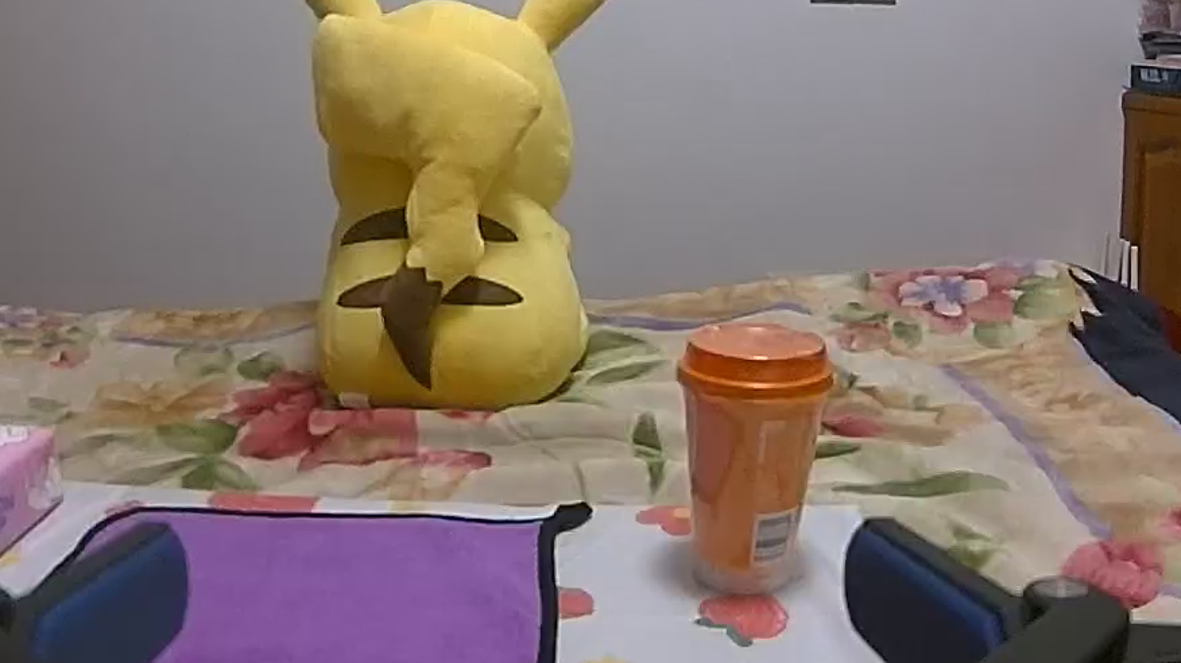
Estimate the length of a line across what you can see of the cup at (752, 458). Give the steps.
True size ≈ 6.8 cm
Edges: (688, 458), (813, 458)
Size in the image = 813 − 688 = 125 px
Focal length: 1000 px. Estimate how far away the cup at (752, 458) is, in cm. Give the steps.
Depth = focal length × true size ÷ size in the image = 1000 × 6.8 ÷ 125 = 54.4 cm
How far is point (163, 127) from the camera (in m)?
1.910
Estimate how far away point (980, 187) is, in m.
1.860
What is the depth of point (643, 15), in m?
1.825
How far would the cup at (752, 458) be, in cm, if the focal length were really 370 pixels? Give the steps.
Depth = focal length × true size ÷ size in the image = 370 × 6.8 ÷ 125 = 20.1 cm
